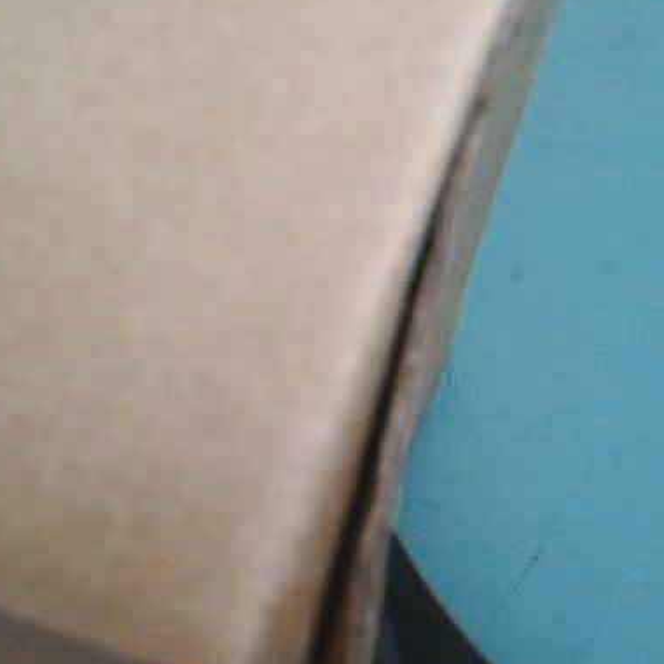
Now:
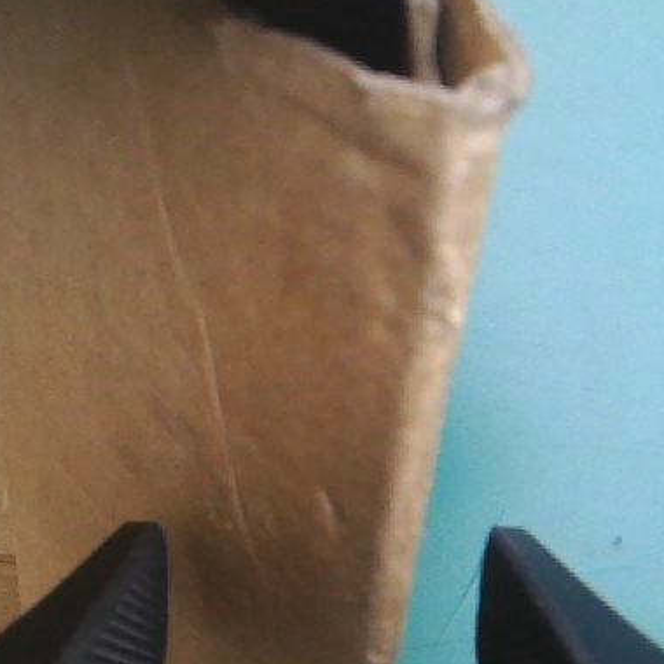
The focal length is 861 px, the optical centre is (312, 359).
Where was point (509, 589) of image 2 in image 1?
on the gripper
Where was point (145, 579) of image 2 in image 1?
on the gripper
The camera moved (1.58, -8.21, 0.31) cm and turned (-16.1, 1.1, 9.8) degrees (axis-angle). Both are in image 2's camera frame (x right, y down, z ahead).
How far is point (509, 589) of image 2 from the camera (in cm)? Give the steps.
Match in image 1: it moves with the camera, so can't triangulate
Depth ≈ 10.5 cm
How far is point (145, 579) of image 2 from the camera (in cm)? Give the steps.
Match in image 1: it moves with the camera, so can't triangulate
Depth ≈ 10.7 cm
